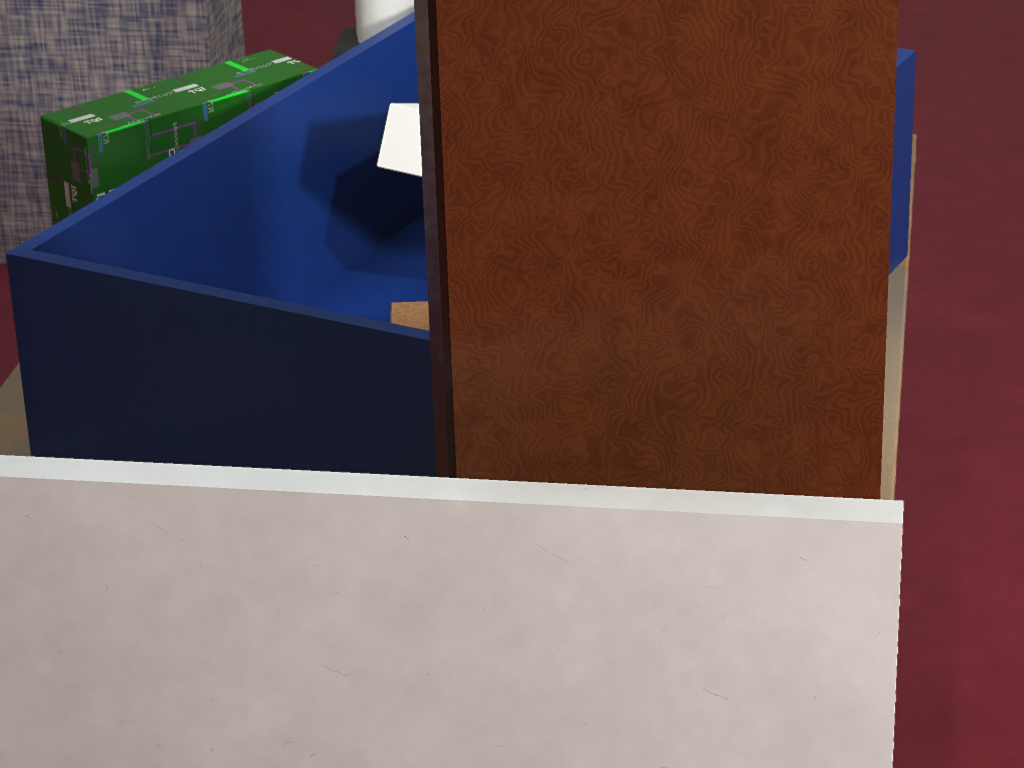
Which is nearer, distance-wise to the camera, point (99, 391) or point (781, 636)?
point (781, 636)

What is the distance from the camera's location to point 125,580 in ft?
3.971

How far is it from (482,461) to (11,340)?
239.6cm

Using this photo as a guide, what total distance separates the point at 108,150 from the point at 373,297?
0.234 m

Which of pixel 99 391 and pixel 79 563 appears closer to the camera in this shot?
pixel 79 563

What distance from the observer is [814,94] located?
1165 mm

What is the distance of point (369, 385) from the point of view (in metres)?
1.612

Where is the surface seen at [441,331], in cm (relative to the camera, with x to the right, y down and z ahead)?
(-3.3, -2.4, 122.2)

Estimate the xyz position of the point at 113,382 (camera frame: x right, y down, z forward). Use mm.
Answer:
(-258, -1, 1713)

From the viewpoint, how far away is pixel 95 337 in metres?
1.704

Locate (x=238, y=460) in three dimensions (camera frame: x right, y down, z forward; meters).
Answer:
(-0.175, 0.049, 1.689)

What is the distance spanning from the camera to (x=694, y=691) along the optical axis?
3.899 ft

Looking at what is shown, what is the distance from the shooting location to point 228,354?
165.6 centimetres

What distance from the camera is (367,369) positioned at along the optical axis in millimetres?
1608

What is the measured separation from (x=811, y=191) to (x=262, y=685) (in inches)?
13.33

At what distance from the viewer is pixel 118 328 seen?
5.549ft

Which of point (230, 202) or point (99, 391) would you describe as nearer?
point (99, 391)

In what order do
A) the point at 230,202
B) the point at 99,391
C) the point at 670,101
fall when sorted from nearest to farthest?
1. the point at 670,101
2. the point at 99,391
3. the point at 230,202

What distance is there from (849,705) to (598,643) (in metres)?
0.115

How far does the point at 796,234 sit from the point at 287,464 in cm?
56.0

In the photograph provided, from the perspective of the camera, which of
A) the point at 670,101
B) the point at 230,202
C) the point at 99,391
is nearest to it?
the point at 670,101

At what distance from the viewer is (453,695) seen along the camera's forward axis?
1210mm

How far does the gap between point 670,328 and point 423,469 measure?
435mm
